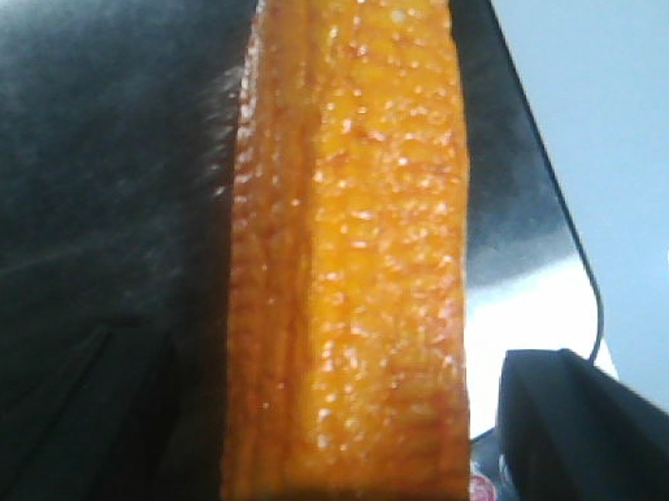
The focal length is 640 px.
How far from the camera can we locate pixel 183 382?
0.425 ft

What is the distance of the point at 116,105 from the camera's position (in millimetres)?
130

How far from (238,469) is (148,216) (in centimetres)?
5.8

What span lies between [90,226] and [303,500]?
7.1 centimetres

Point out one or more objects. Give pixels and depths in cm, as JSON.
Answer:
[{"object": "corn", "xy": [347, 266], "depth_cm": 9.2}]

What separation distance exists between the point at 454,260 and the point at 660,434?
38 mm

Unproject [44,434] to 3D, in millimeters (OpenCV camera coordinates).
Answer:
(-37, 23, 82)

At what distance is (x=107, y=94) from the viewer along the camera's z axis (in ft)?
0.425

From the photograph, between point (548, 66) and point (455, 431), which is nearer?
point (455, 431)

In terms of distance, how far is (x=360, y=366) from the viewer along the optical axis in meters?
0.090

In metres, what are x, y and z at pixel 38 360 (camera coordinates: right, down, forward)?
(-0.056, 0.021, 0.123)

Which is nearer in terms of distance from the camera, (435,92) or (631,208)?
(435,92)

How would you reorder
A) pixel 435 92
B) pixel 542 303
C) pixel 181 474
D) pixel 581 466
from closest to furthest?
pixel 581 466
pixel 435 92
pixel 181 474
pixel 542 303

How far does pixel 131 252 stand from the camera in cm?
12.9

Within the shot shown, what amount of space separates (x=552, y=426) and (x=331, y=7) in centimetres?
7.0

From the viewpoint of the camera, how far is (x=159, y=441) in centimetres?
10.3

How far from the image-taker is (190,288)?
0.132 metres

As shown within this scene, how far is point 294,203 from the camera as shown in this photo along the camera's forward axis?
0.311 ft
